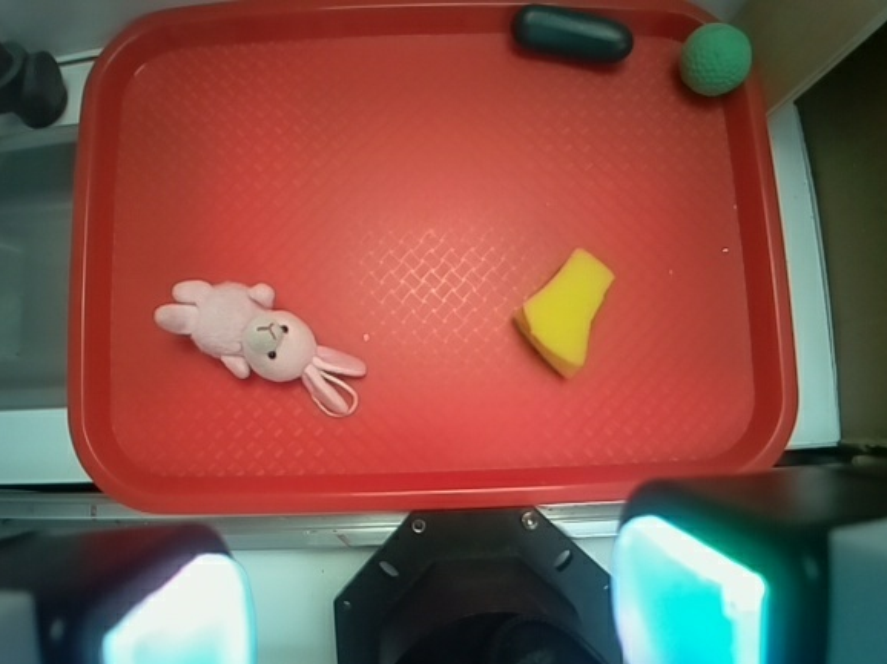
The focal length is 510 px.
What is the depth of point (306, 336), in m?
0.267
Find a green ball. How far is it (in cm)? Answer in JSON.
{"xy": [717, 60], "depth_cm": 27.4}
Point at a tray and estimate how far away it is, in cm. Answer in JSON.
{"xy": [430, 482], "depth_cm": 27.5}
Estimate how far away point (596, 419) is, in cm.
28.4
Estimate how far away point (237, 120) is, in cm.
29.0
